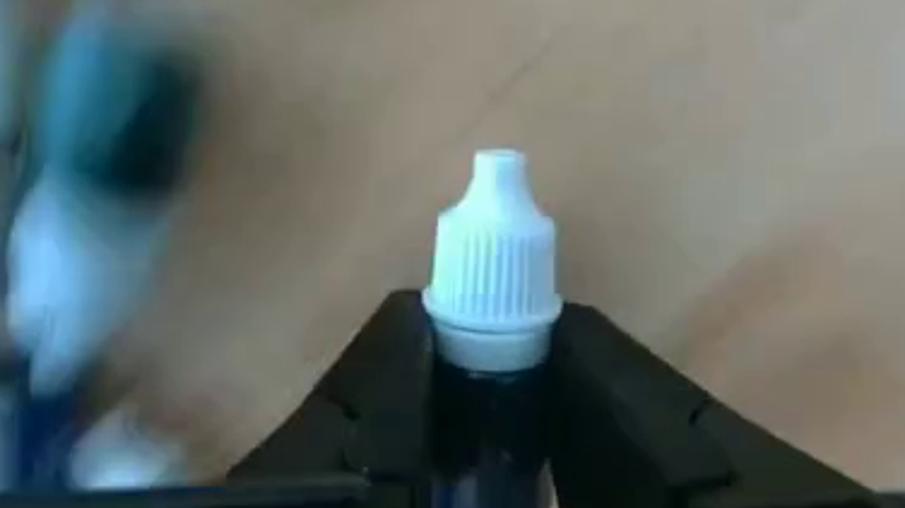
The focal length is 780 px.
(1) From the wrist cam's point of view, where is the white cap relative to the gripper's aim, horizontally and vertically? Answer in a sentence.
Solution: Go 0.2 cm left and 1.7 cm up.
(2) What distance is the white cap from the camera at? Answer in a sentence.
Solution: The camera is 9.1 cm from the white cap.
